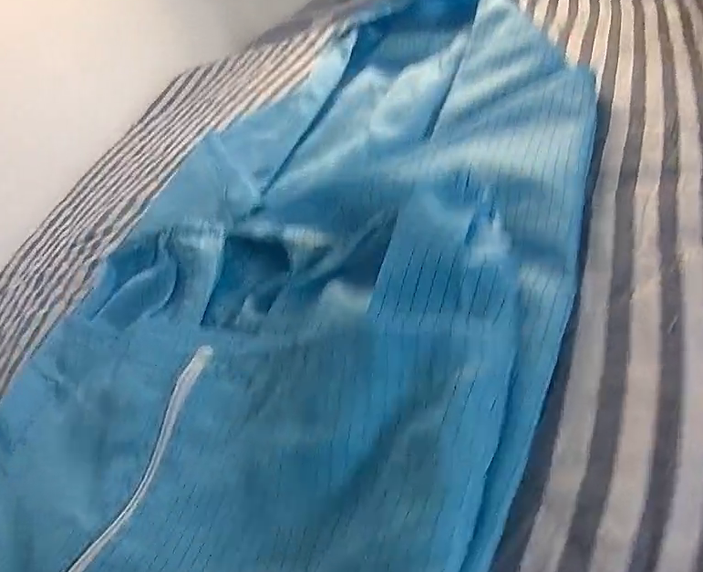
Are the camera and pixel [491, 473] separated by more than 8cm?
yes
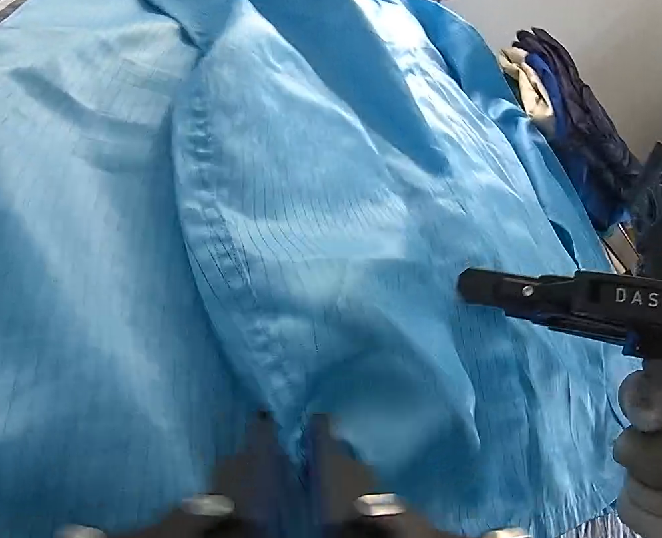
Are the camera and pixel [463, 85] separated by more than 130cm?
no
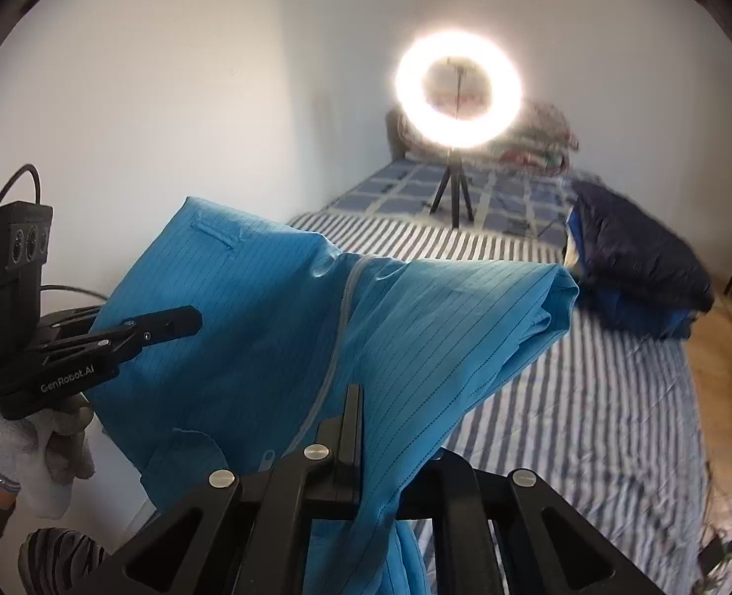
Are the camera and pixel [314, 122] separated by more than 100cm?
no
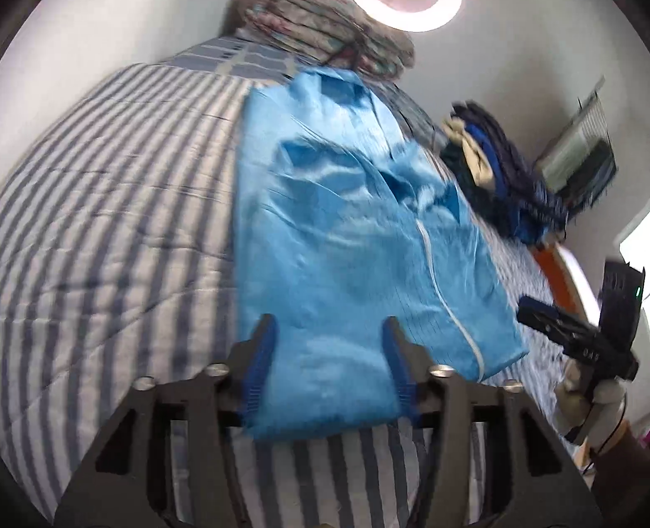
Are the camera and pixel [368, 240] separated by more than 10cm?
yes
